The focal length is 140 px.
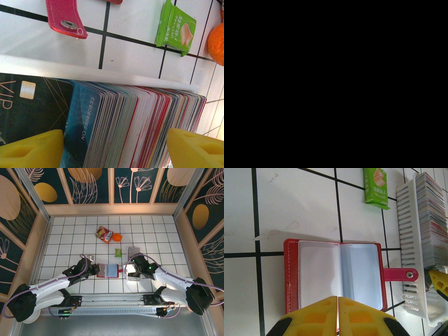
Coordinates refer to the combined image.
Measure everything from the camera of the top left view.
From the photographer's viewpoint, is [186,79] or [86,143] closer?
[86,143]

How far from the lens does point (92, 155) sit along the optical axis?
0.267 feet

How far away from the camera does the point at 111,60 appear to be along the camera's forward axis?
14.2 centimetres

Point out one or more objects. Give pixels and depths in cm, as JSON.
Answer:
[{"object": "credit cards", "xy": [140, 122], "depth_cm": 10.3}]

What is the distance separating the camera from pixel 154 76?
0.622 feet

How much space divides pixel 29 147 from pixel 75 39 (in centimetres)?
8.4

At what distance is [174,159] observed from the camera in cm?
8.0

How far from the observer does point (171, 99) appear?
0.120m

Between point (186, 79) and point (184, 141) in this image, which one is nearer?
point (184, 141)

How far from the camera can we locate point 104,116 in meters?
0.080

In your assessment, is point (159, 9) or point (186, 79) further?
point (186, 79)

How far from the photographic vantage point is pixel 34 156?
0.199 ft

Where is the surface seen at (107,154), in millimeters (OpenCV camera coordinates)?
(-3, 45, 90)

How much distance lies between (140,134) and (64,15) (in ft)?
0.328

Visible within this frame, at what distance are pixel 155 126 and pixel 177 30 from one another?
0.123 metres

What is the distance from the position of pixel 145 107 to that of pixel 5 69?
8.6 cm

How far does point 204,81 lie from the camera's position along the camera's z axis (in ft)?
0.962

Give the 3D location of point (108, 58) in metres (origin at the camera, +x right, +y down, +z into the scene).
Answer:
(-0.003, -0.027, 0.140)
